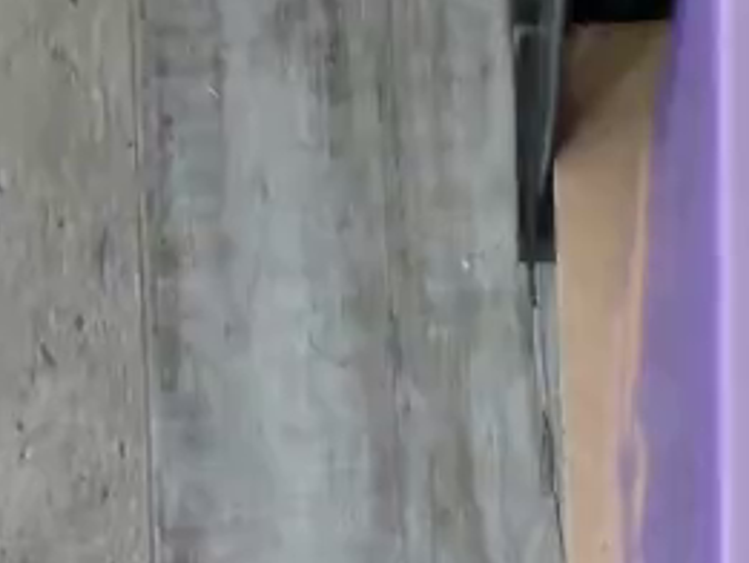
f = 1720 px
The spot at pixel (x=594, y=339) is 7 cm above the floor.
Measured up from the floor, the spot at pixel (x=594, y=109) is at 7 cm.
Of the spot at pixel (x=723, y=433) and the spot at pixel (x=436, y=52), the spot at pixel (x=723, y=433) is higher.
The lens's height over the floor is 38 cm.
